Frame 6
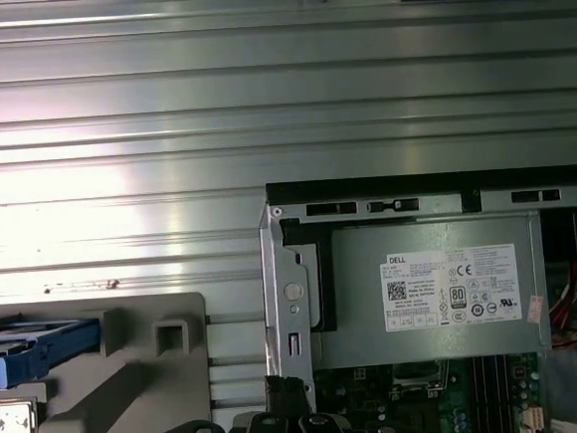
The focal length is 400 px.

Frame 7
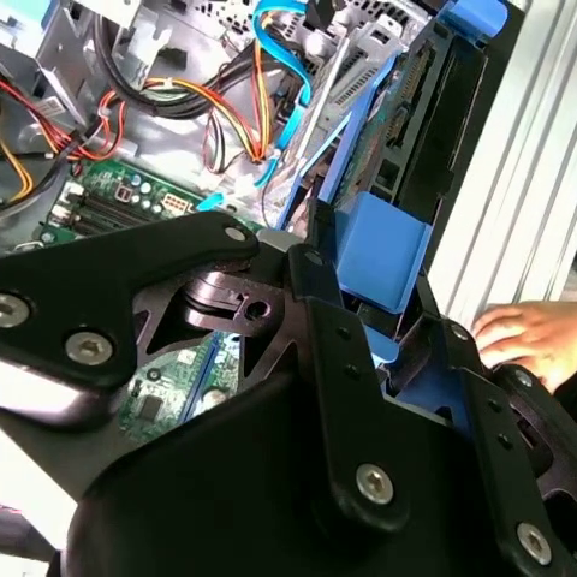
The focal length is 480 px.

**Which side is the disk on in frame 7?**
Right

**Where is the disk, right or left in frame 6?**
Left

